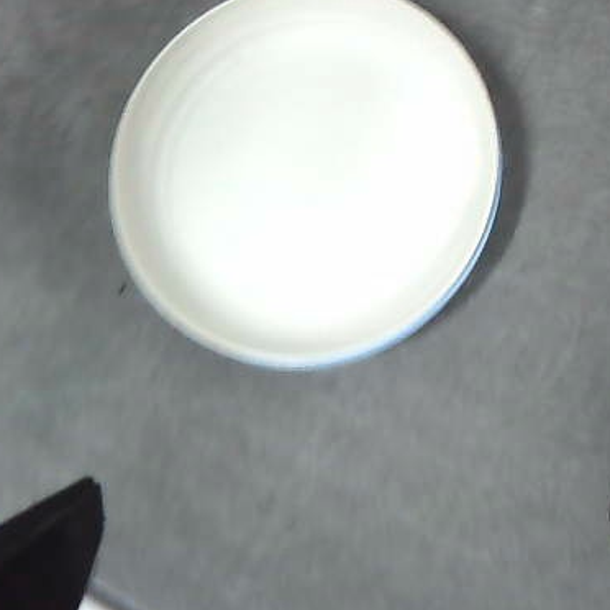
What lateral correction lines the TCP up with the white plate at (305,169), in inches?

Left: 1.1 inches

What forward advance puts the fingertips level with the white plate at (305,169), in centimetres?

Around 29.4 centimetres

